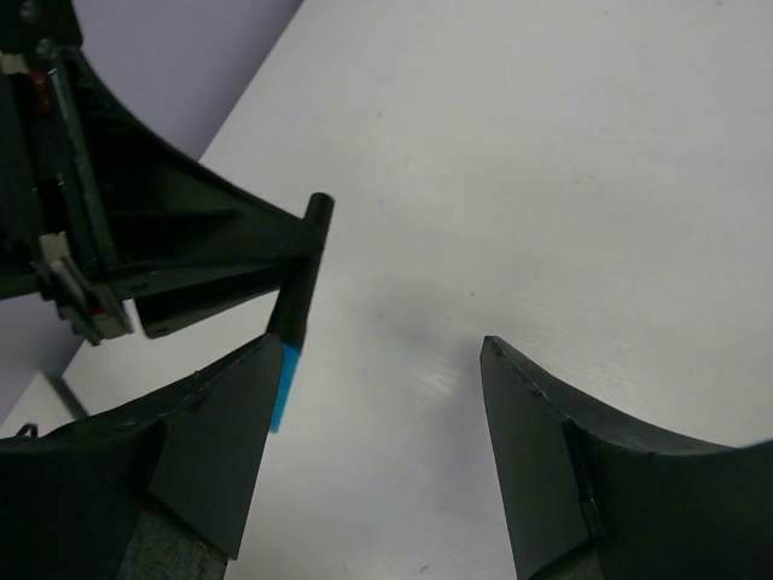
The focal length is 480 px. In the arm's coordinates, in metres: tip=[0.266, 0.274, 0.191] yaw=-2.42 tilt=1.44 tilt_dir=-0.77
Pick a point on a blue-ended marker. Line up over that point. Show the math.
Blue-ended marker: at (294, 302)
Where the gripper would land: (544, 452)
Error right in the picture ~ -0.046 m
Error up in the picture ~ 0.032 m
Picture right, in the arm's axes = (cos(yaw), sin(yaw)) = (cos(-2.42), sin(-2.42)) = (-0.751, -0.661)
Picture up, in the arm's axes = (-sin(yaw), cos(yaw)) = (0.661, -0.751)
Move = error right * picture right + error up * picture up = -0.046 * (-0.751, -0.661) + 0.032 * (0.661, -0.751) = (0.056, 0.006) m
Goal = tip + move = (0.266, 0.274) + (0.056, 0.006) = (0.322, 0.280) m
Length of the move = sqrt(0.056**2 + 0.006**2) = 0.056 m
Lined up already (within 0.02 m)? 0.056 >= 0.02, so no
